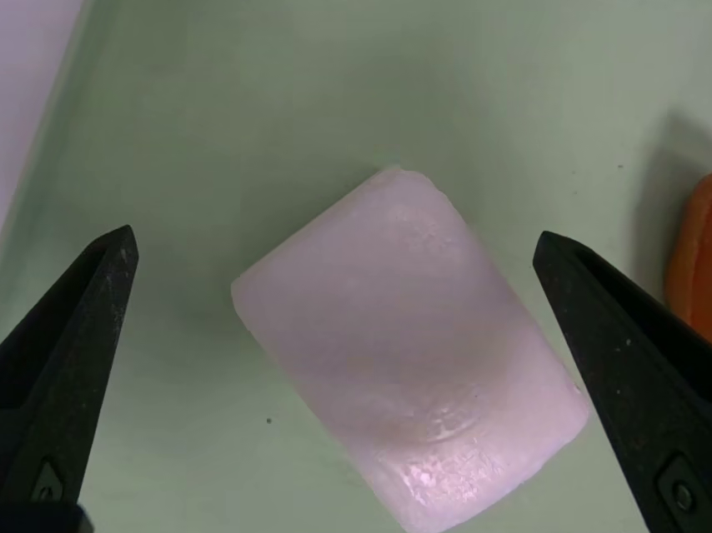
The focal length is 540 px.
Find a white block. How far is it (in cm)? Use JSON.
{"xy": [383, 314], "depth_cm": 13.5}
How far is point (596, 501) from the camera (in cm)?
16.7
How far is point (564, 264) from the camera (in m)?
0.11
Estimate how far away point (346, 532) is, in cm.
16.8
